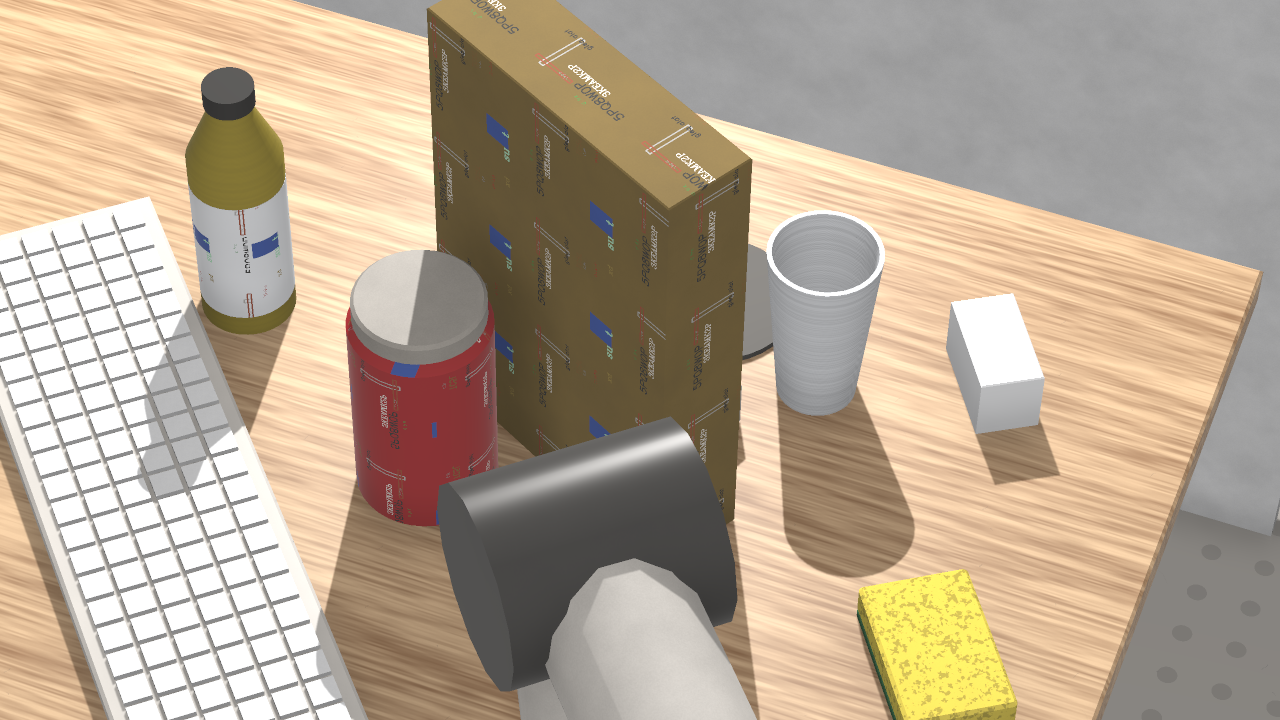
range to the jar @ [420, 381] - 1.94 m
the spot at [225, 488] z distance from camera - 2.03 m
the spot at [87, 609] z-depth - 1.98 m
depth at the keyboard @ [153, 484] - 2.03 m
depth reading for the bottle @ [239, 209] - 2.06 m
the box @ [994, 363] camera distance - 2.07 m
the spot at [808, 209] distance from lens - 2.21 m
